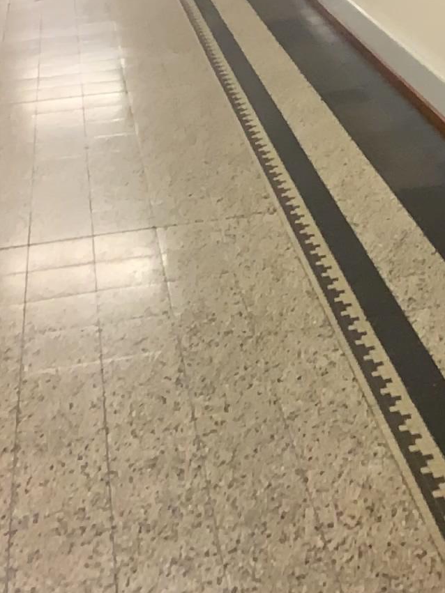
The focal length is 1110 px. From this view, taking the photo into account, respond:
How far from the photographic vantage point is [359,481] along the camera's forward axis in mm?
2342

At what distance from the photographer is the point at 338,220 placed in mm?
3548

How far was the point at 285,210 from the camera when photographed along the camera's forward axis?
12.1 feet

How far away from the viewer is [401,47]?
4.60m

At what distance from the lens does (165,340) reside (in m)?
2.96

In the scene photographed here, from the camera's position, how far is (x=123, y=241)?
355 cm

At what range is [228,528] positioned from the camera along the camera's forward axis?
88.7 inches

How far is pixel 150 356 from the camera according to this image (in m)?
2.89

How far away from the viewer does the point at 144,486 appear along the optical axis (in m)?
2.40
